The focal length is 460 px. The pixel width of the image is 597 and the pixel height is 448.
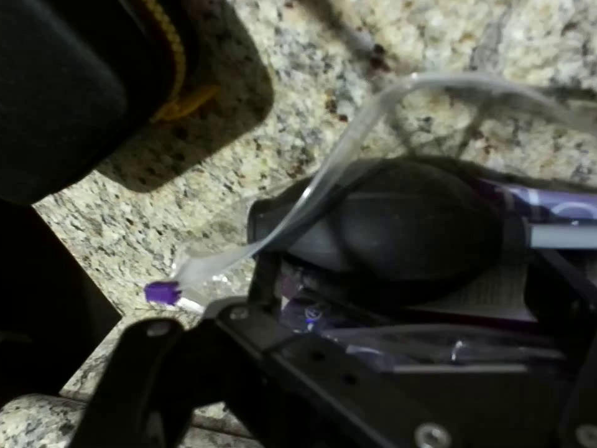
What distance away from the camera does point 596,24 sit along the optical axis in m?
0.132

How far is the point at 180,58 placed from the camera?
0.546 feet

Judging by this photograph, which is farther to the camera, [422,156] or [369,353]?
[422,156]

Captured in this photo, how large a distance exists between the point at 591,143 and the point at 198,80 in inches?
6.17

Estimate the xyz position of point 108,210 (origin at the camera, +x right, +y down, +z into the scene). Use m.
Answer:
(-0.119, -0.008, 0.295)

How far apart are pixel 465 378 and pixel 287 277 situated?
0.283 ft

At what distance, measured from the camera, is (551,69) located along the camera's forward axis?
144 mm

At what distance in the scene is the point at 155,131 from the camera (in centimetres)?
23.4

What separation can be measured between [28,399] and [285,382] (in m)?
0.287

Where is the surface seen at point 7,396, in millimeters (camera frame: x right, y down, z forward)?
(-1832, 1086, 2979)

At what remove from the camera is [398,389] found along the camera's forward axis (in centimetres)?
7.8

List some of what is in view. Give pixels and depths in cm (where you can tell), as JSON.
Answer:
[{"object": "black bulb blower", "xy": [413, 218], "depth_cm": 14.6}, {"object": "purple zip slider", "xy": [162, 293]}, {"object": "purple packaging", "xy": [581, 209], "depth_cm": 15.6}, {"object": "black zippered case", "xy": [16, 93], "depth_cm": 16.7}]

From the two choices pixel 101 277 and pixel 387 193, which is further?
pixel 101 277

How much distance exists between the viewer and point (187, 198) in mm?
257

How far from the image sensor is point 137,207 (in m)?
0.280

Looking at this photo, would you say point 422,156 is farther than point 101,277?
No

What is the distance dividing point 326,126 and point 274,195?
5.1 cm

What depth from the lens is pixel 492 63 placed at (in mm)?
150
